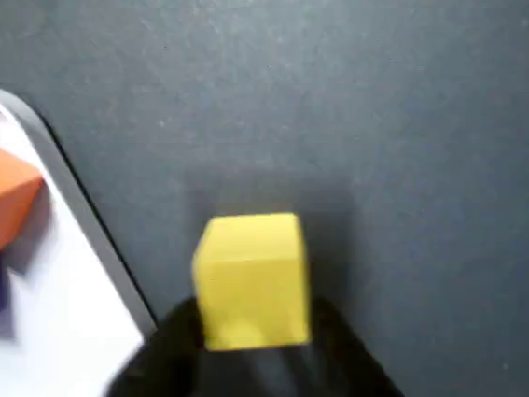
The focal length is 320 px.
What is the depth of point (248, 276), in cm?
6.9
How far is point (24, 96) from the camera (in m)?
0.08
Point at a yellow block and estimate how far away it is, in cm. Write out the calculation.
Pixel: (250, 273)
Edge pixels: (246, 216), (254, 347)
Apparent size = √((254 - 246)² + (347 - 216)²) = 131 px
True size ≈ 3.1 cm
Depth = focal length · true size / apparent size = 320 · 3.1 / 131 = 7.6 cm
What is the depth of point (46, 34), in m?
0.08
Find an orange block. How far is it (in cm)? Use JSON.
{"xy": [6, 182], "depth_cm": 7.6}
